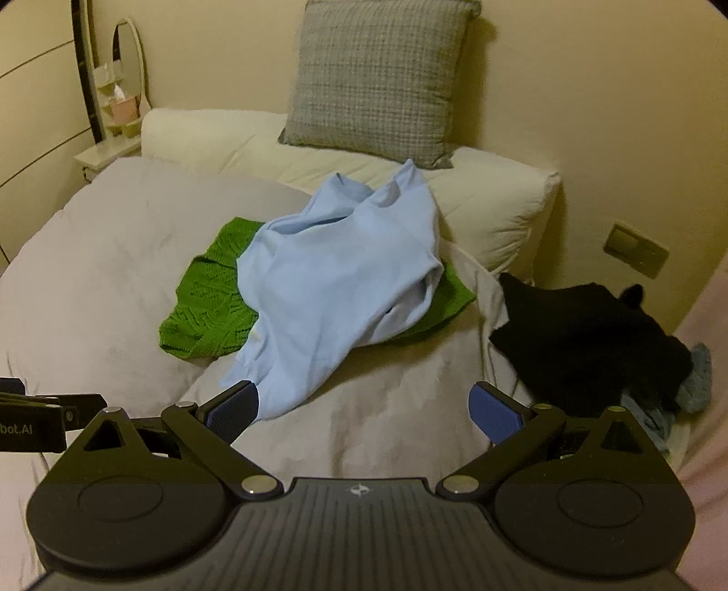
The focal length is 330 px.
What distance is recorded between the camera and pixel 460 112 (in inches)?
25.34

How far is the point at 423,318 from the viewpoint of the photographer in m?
0.458

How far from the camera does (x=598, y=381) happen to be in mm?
389

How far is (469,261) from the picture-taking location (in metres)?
0.593

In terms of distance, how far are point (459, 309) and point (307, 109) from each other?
546 mm

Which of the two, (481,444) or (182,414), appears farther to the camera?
(481,444)

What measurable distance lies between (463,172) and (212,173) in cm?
64.6

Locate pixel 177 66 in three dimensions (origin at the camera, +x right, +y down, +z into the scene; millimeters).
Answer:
(-725, -984, 944)

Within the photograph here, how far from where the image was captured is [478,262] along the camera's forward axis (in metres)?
0.631

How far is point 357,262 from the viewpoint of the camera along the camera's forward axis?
0.437m

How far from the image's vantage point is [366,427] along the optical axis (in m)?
0.416

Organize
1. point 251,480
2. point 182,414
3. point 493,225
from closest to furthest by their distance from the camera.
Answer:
1. point 251,480
2. point 182,414
3. point 493,225

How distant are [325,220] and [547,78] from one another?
56.1cm

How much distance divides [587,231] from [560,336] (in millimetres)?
392

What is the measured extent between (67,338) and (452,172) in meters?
0.850

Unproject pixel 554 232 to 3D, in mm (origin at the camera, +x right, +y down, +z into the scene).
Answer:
(474, -190, 700)

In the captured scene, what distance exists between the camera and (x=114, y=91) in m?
1.174

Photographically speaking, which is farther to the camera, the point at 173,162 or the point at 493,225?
the point at 173,162

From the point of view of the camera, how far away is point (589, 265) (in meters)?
0.694

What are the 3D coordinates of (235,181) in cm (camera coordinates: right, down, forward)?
(-30.7, -32.9, 77.0)

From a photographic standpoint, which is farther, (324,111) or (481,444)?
(324,111)

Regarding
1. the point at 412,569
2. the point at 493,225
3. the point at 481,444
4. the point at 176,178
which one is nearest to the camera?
the point at 412,569

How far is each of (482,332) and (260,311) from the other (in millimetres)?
353
